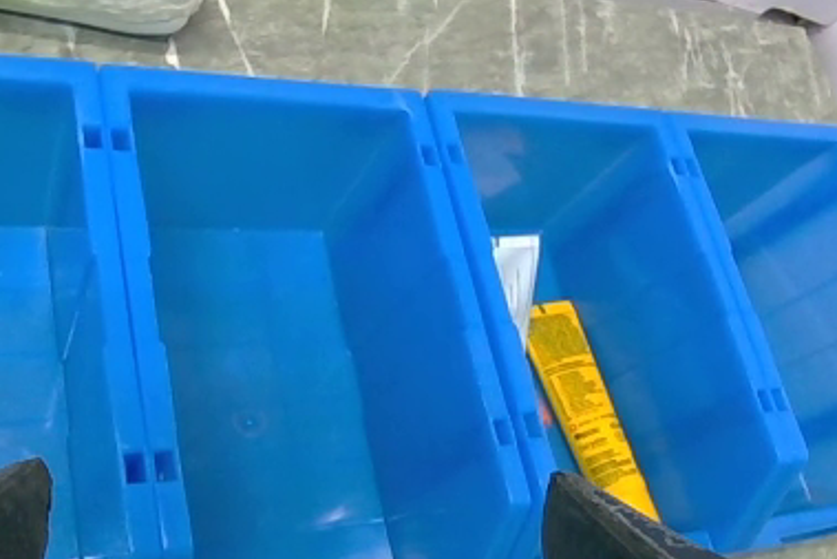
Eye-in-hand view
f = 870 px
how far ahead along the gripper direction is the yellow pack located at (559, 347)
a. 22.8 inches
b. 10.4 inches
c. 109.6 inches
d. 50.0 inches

b.

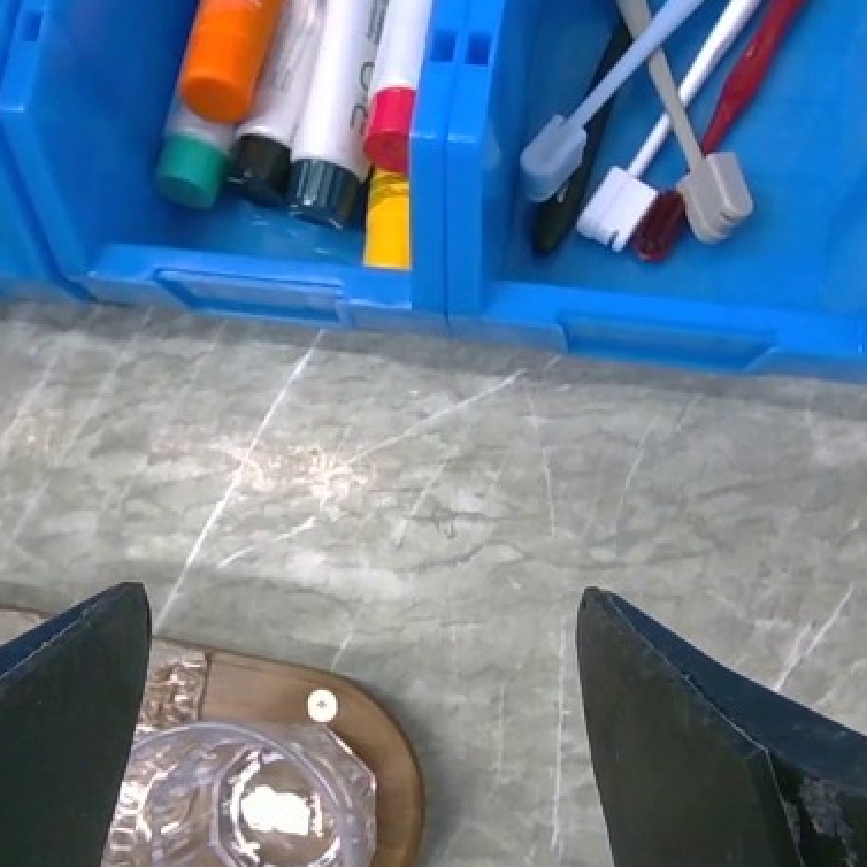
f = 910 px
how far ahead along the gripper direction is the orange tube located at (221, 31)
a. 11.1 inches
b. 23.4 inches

a.

